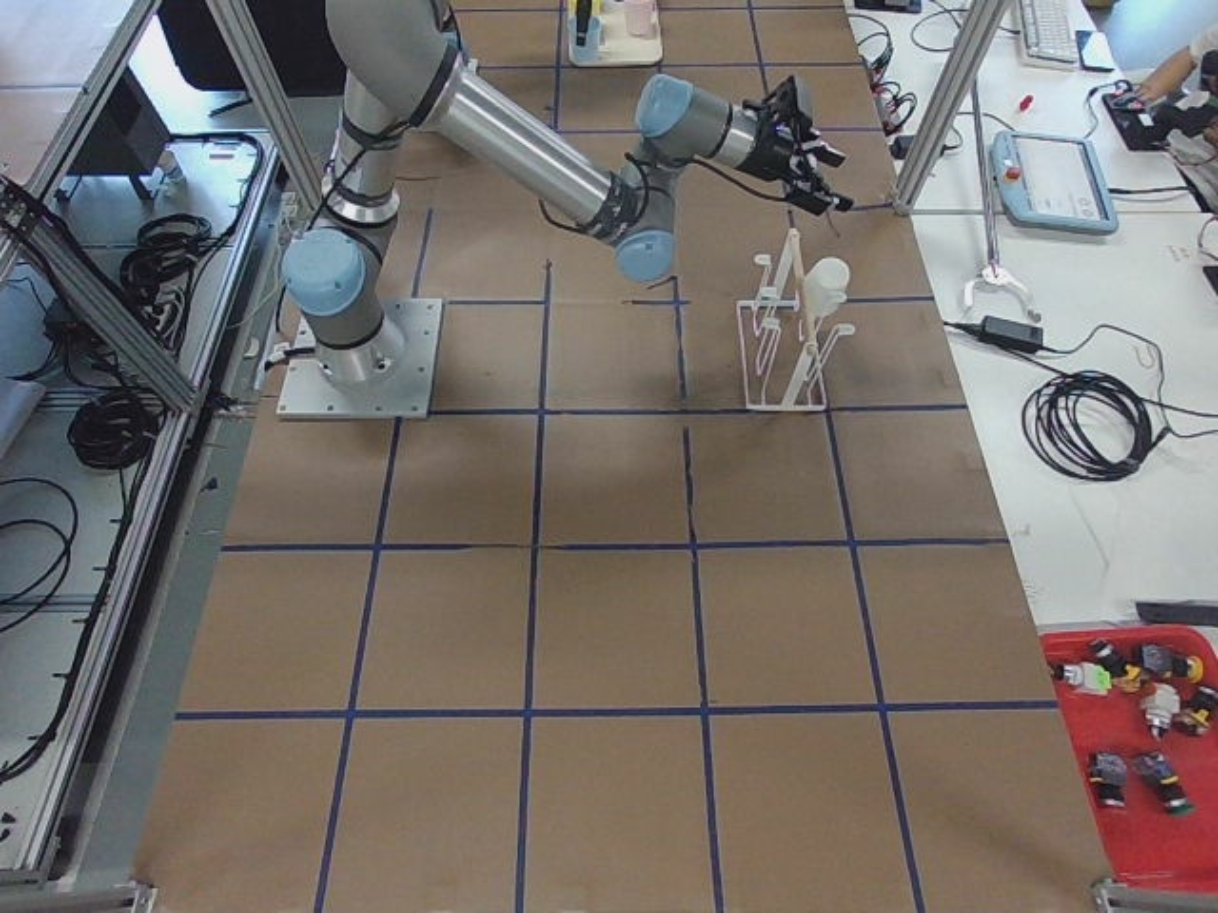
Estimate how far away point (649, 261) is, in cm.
91.3
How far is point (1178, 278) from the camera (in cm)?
140.2
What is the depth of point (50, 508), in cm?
182.3
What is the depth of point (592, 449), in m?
1.15
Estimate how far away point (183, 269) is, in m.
2.20
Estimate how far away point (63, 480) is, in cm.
186.3
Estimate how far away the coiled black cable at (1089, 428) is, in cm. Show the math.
Real span ≈ 20.3 cm
Endpoints: (1051, 381), (1127, 474)
Span in the image = √((1127 − 1051)² + (474 − 381)²) = 120 px
Focal length ≈ 700 px
Depth = focal length × real span ÷ span in the image = 700 × 20.3 ÷ 120 = 118.4 cm
